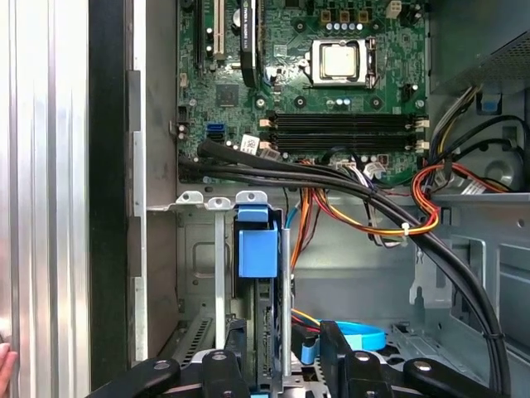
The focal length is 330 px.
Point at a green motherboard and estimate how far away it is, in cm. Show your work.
Location: (212, 91)
Opposite edges: (176, 78), (425, 75)
Size in pixels = √((425 − 176)² + (78 − 75)²) = 249 px
Physical size ≈ 24.5 cm
Distance = focal length × physical size / size in pixels = 330 × 24.5 / 249 = 32.5 cm
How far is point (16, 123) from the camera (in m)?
0.34
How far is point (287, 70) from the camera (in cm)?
31.9
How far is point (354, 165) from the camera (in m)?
0.30
